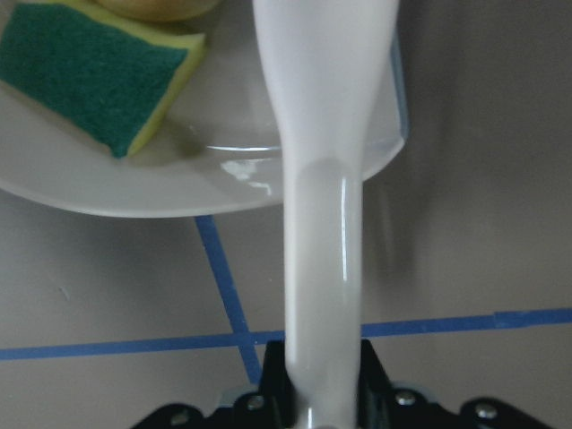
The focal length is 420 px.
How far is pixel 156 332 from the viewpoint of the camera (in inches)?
9.83

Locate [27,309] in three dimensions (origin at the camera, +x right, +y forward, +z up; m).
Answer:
(-0.159, 0.255, -0.058)

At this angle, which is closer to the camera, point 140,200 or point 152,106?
point 152,106

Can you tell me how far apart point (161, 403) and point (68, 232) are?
134 millimetres

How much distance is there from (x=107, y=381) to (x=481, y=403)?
0.816 feet

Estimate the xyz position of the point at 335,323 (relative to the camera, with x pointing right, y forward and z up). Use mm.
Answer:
(15, 125, -33)

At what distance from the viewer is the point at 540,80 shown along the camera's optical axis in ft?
0.528

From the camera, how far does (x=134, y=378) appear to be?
271 millimetres

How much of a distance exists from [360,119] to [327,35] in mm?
25

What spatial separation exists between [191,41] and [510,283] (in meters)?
0.183

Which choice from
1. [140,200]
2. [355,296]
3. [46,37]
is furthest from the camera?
[140,200]

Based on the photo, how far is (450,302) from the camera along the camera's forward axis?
0.213 meters

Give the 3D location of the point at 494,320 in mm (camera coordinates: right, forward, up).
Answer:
(108, 215, -55)

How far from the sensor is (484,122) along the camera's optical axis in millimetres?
171

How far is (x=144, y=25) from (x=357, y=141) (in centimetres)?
9.6

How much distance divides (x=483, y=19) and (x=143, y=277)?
7.96 inches

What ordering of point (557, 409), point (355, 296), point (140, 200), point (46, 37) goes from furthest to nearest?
point (557, 409)
point (140, 200)
point (46, 37)
point (355, 296)

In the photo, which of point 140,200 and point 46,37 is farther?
point 140,200

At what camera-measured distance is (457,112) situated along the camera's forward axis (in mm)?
170

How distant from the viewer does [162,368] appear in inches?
10.37

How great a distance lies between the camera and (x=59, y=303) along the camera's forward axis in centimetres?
24.9

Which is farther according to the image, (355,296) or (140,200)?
(140,200)

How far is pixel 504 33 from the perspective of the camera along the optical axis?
0.509 feet
